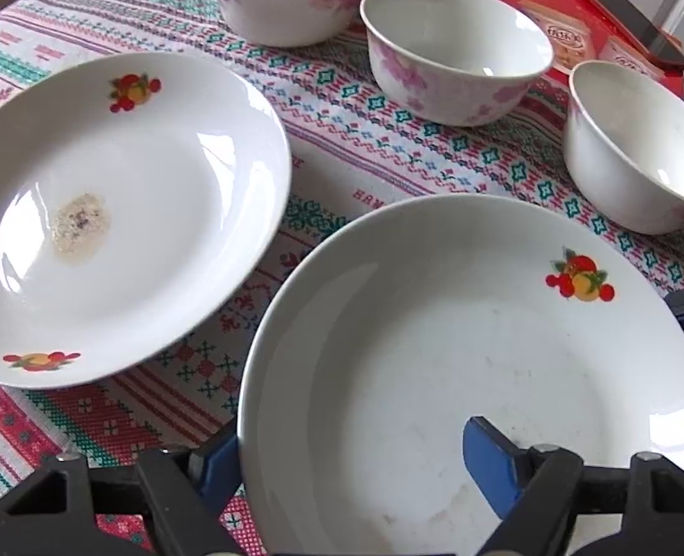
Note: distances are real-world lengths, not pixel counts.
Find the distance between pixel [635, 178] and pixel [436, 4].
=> 16 centimetres
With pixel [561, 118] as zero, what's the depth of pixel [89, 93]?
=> -6 centimetres
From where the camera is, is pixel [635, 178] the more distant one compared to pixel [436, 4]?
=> nope
